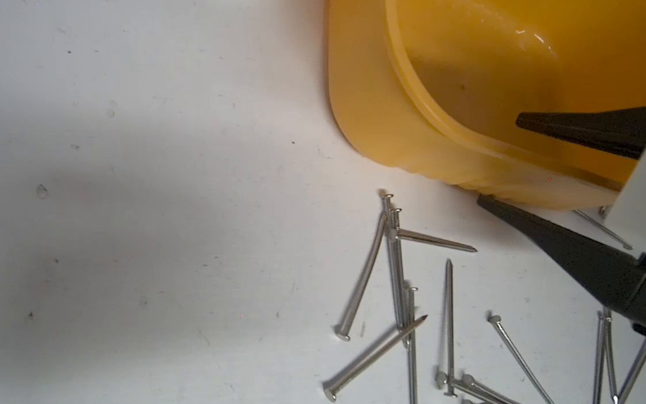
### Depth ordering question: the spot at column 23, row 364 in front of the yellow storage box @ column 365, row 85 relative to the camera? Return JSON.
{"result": true}

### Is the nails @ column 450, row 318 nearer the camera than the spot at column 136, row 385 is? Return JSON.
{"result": false}

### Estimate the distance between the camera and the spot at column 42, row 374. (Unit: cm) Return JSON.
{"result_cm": 12.7}

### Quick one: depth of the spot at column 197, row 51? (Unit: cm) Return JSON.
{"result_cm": 19.5}

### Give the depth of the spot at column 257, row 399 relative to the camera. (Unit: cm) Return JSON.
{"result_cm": 17.2}

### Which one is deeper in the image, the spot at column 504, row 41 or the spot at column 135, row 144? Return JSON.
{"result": "spot at column 504, row 41"}

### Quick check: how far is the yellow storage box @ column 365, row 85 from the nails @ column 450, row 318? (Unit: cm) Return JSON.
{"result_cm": 13.7}

